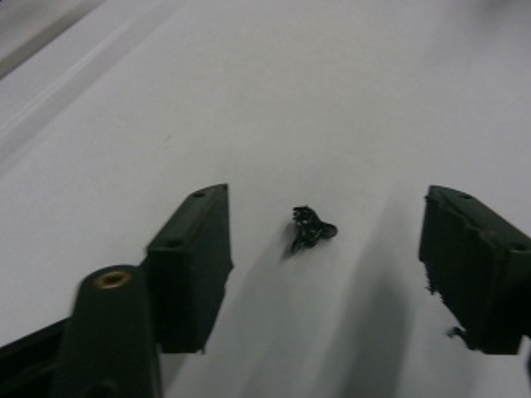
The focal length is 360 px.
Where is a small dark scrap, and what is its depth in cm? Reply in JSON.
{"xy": [314, 229], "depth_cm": 11.9}
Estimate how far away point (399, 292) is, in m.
0.115
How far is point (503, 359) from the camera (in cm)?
10.3
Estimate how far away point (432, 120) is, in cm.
15.2
